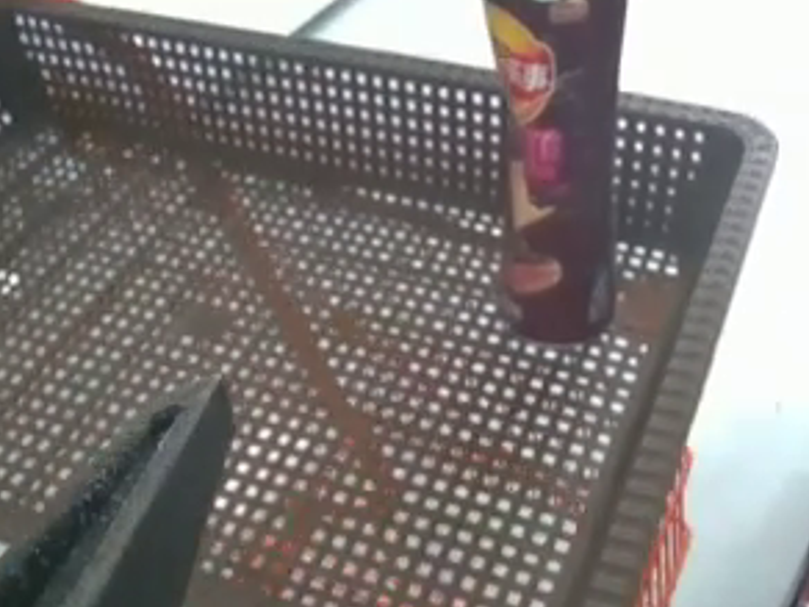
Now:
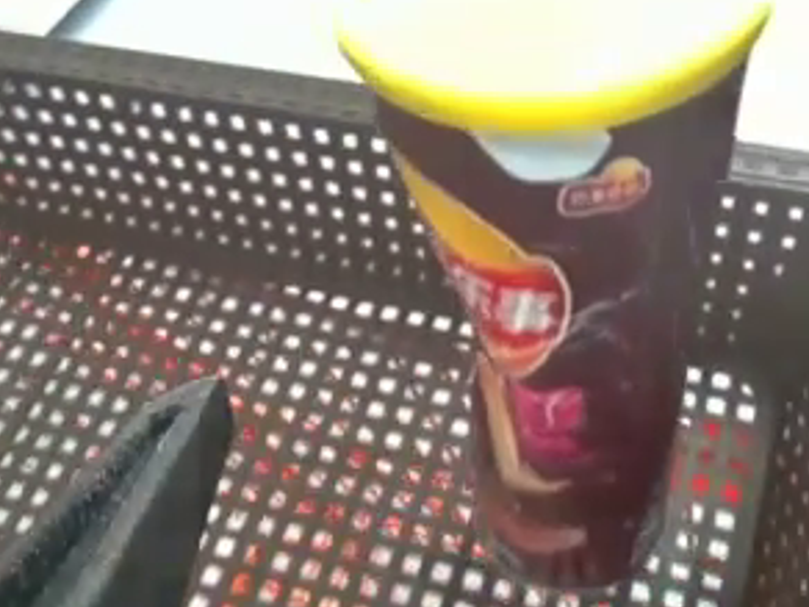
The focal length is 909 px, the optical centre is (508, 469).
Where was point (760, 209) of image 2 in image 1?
[679, 134]
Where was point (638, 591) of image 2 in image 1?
[593, 354]
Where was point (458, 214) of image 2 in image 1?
[507, 21]
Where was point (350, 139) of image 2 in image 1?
[437, 90]
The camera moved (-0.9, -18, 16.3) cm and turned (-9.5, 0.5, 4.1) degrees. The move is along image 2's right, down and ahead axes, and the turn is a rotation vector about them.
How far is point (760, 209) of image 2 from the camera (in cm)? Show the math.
Match in image 1: (679, 134)
Lens distortion: small
Corrected for the turn = (679, 134) rotated by (9.5, -0.5, -4.1) degrees = (652, -62)
Parallax in y = -62 − 209 = -271 px
Pixels from centre = -62 − 469 = -531 px
Depth = (focal length × move down − pixels from centre × move ahead) ÷ parallax = (909 × (-18) − (-531) × 16.3) ÷ (-271) = (-16362 − (-8655.3)) ÷ (-271) = -7706.7 ÷ (-271) = 28.4 cm
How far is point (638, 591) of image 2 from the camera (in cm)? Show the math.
Match in image 1: (593, 354)
Lens distortion: small
Corrected for the turn = (593, 354) rotated by (9.5, -0.5, -4.1) degrees = (574, 191)
Parallax in y = 191 − 591 = -400 px
Pixels from centre = 191 − 469 = -278 px
Depth = (focal length × move down − pixels from centre × move ahead) ÷ parallax = (909 × (-18) − (-278) × 16.3) ÷ (-400) = (-16362 − (-4531.4)) ÷ (-400) = -11830.6 ÷ (-400) = 29.6 cm
